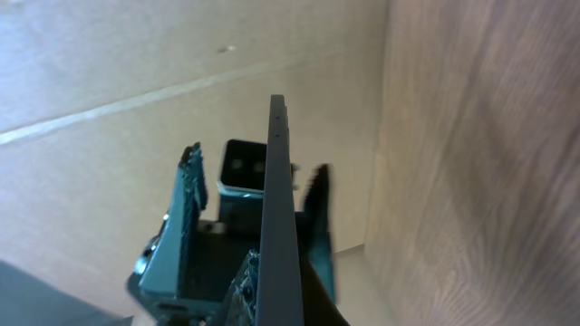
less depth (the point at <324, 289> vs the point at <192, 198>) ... the point at <324, 289>
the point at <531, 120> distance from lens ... 0.249 metres
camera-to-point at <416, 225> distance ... 0.530 metres
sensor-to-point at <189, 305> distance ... 0.164 metres
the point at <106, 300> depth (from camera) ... 0.734 metres
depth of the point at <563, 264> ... 0.265 metres
